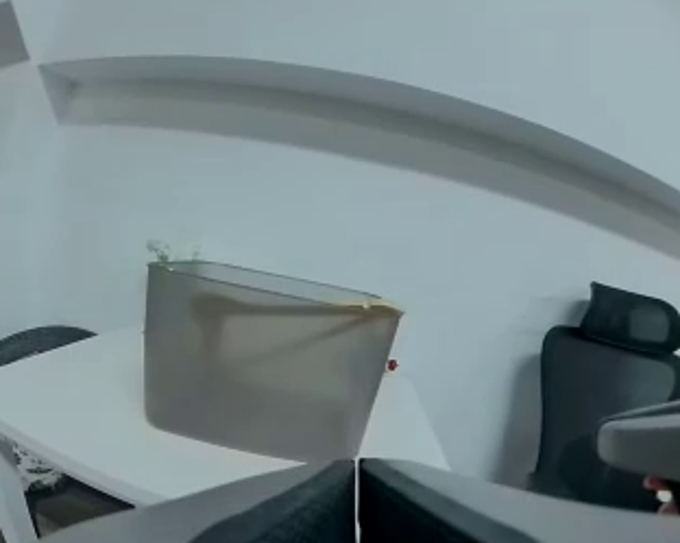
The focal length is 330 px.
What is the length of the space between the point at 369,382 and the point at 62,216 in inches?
44.07

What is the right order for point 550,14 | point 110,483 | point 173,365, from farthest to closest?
point 550,14
point 173,365
point 110,483

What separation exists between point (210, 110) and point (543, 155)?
3.224 feet

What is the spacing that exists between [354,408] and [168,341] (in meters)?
0.261

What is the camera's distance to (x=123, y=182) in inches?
35.17

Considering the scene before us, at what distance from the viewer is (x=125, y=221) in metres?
0.896

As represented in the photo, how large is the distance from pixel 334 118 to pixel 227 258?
48.6 cm

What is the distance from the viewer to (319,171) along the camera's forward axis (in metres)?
0.878

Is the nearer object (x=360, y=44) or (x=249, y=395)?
(x=249, y=395)

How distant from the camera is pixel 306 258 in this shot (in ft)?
2.906

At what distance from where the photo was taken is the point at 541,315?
873mm

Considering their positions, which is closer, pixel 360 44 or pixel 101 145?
pixel 360 44

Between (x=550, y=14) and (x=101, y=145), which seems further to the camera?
(x=101, y=145)

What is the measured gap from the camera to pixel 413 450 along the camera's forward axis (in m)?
0.504

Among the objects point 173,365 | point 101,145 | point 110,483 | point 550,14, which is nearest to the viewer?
point 110,483

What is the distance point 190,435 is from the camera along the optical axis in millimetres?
410

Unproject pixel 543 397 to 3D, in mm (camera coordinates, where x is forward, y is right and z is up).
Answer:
(743, 537, -329)

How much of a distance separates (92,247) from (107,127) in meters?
0.384

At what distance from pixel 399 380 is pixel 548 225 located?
0.624m

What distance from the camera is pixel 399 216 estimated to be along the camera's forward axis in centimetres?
87.6

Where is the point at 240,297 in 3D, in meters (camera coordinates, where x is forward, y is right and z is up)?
(0.390, -0.120, -0.031)

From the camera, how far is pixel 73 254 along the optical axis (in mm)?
904

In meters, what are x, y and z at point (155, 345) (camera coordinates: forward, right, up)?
(0.399, -0.245, -0.096)
